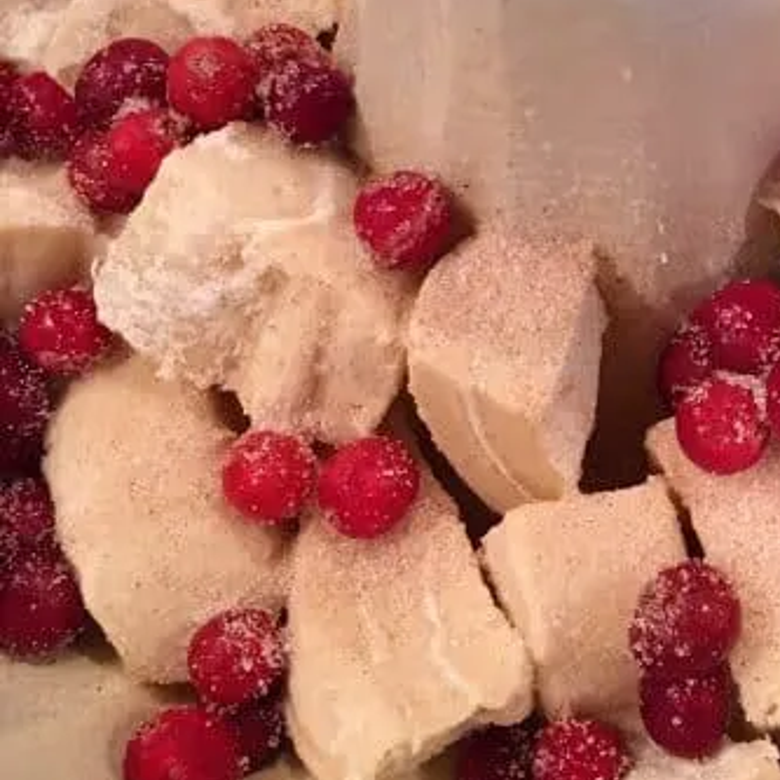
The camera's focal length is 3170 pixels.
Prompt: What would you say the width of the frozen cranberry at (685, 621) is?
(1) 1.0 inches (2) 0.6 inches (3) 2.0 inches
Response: 2

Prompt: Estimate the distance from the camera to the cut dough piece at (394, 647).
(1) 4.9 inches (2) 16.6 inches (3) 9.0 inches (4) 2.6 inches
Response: 2

